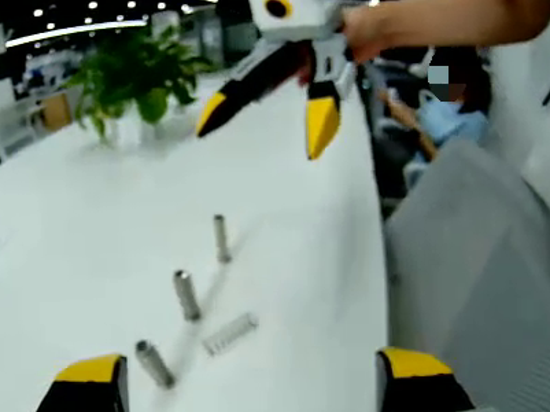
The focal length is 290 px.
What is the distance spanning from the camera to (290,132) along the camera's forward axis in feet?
2.35

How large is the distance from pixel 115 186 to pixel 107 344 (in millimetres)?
351

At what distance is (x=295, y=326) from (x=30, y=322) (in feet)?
0.97

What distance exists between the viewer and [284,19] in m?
0.23

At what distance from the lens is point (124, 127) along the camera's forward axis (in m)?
0.65

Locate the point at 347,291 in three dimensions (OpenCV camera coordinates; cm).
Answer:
(7.6, 8.7, 28.5)

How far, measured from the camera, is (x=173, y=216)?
405 millimetres

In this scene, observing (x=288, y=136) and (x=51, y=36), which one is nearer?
(x=288, y=136)

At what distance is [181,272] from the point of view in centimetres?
23.3

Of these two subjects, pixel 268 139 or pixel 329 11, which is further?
pixel 268 139

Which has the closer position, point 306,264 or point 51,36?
point 306,264

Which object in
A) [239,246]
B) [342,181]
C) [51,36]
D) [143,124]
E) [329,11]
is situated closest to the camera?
[329,11]

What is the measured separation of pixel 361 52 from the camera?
0.28m

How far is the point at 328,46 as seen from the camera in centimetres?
23.7

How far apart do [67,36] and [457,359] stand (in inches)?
253.67

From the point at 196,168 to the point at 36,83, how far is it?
5648 mm

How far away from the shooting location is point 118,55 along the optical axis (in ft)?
1.77

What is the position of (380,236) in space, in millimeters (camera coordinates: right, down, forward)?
(138, 39, 362)

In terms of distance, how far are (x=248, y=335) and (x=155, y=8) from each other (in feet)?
21.03

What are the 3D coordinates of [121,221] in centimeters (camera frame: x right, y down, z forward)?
(-22.8, 2.2, 39.1)

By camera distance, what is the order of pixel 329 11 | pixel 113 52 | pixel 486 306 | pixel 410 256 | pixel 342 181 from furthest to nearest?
pixel 113 52 > pixel 342 181 > pixel 410 256 > pixel 329 11 > pixel 486 306

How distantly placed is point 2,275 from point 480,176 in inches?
24.24

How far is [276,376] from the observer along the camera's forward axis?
206mm
